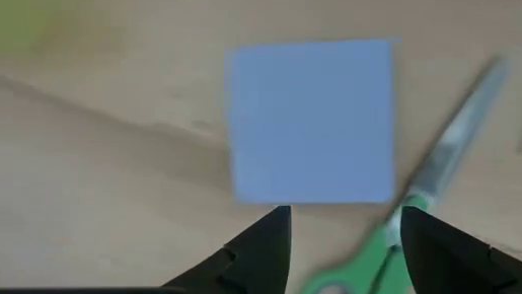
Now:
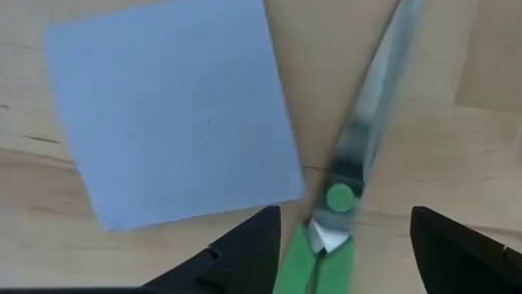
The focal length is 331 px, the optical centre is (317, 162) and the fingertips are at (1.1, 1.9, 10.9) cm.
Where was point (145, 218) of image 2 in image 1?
[269, 197]
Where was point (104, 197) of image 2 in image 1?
[246, 177]
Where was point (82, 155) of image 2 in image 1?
[236, 144]
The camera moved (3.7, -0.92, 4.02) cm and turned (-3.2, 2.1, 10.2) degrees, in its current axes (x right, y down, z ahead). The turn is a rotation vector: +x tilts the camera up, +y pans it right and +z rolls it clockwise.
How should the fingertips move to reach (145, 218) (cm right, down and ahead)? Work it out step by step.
Match in image 1: (269, 197)
Lens distortion: small
Without the rotation = (269, 197) rotated by (3.2, -2.1, -10.2) degrees = (262, 188)
Disparity in x = 262 - 145 = 117 px
Pixels from centre = 262 - 317 = -55 px
Depth = (focal length · move right - pixels from centre · move ahead) / disparity = (331 · 3.7 - (-55) · 4.02) / 117 = (1224.7 - (-221.1)) / 117 = 1445.8 / 117 = 12.4 cm
Right of the camera = (x - centre x) · depth / focal length = (145 - 317) · 12.4 / 331 = -6.4 cm
Down from the camera = (y - centre y) · depth / focal length = (218 - 162) · 12.4 / 331 = 2.1 cm
Offset = (right, down, depth) - fingertips = (-6.4, 2.1, 12.4) - (1.1, 1.9, 10.9) = (-7.5, 0.2, 1.5) cm
Between the fingers? no
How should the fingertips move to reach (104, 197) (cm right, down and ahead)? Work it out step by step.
Match in image 1: (246, 177)
Lens distortion: small
Without the rotation = (246, 177) rotated by (3.2, -2.1, -10.2) degrees = (236, 172)
Disparity in x = 236 - 104 = 132 px
Pixels from centre = 236 - 317 = -81 px
Depth = (focal length · move right - pixels from centre · move ahead) / disparity = (331 · 3.7 - (-81) · 4.02) / 132 = (1224.7 - (-325.62)) / 132 = 1550.32 / 132 = 11.7 cm
Right of the camera = (x - centre x) · depth / focal length = (104 - 317) · 11.7 / 331 = -7.5 cm
Down from the camera = (y - centre y) · depth / focal length = (197 - 162) · 11.7 / 331 = 1.2 cm
Offset = (right, down, depth) - fingertips = (-7.5, 1.2, 11.7) - (1.1, 1.9, 10.9) = (-8.6, -0.7, 0.8) cm
Between the fingers? no
